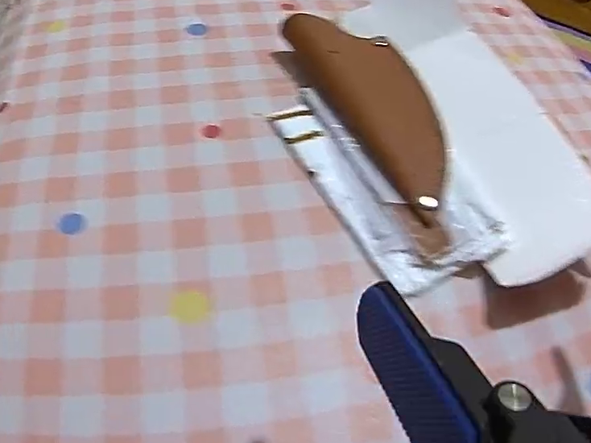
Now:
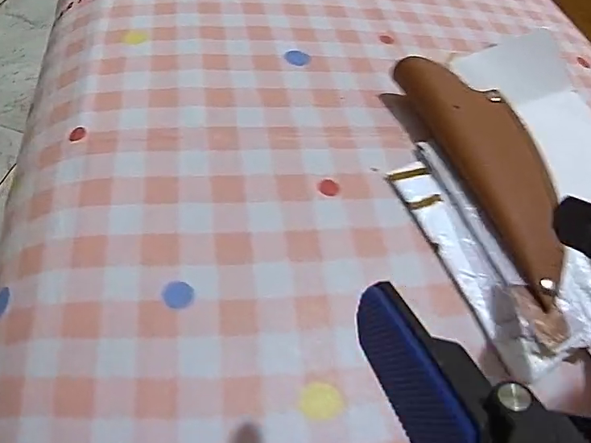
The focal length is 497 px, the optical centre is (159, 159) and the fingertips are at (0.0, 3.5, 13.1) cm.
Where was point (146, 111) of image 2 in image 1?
[59, 84]
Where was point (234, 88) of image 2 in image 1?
[136, 59]
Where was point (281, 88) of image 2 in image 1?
[179, 55]
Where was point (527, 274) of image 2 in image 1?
[406, 193]
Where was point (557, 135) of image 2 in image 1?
[450, 73]
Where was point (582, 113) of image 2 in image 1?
[478, 50]
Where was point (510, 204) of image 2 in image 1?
[387, 133]
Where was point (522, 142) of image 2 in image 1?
[406, 79]
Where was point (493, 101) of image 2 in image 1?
[378, 46]
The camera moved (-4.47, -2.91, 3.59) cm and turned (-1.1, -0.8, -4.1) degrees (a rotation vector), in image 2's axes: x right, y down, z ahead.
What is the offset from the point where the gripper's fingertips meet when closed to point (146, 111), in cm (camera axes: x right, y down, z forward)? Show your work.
Same point in image 1: (59, 84)
Lens distortion: small
Corrected for the turn = (59, 84) rotated by (1.1, 0.8, 4.1) degrees = (72, 68)
Disparity in x = 72 - 146 = -74 px
Pixels from centre = 72 - 159 = -87 px
Depth = (focal length × move right - pixels from centre × move ahead) / disparity = (497 × (-4.47) - (-87) × 3.59) / (-74) = (-2221.59 - (-312.33)) / (-74) = -1909.26 / (-74) = 25.8 cm
Right of the camera = (x - centre x) × depth / focal length = (146 - 159) × 25.8 / 497 = -0.7 cm
Down from the camera = (y - centre y) × depth / focal length = (111 - 159) × 25.8 / 497 = -2.5 cm
From the fingertips = (right, down, depth) - fingertips = (-0.7, -2.5, 25.8) - (0.0, 3.5, 13.1) = (-0.7, -6.0, 12.7) cm
Would closing now pinch that exact spot? no
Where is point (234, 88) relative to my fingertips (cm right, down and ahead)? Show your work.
Same point in image 1: (136, 59)
Lens distortion: small
Corrected for the turn = (136, 59) rotated by (1.1, 0.8, 4.1) degrees = (150, 48)
Disparity in x = 150 - 234 = -84 px
Pixels from centre = 150 - 159 = -9 px
Depth = (focal length × move right - pixels from centre × move ahead) / disparity = (497 × (-4.47) - (-9) × 3.59) / (-84) = (-2221.59 - (-32.31)) / (-84) = -2189.28 / (-84) = 26.1 cm
Right of the camera = (x - centre x) × depth / focal length = (234 - 159) × 26.1 / 497 = 3.9 cm
Down from the camera = (y - centre y) × depth / focal length = (88 - 159) × 26.1 / 497 = -3.7 cm
From the fingertips = (right, down, depth) - fingertips = (3.9, -3.7, 26.1) - (0.0, 3.5, 13.1) = (3.9, -7.2, 13.0) cm
Would closing now pinch that exact spot? no
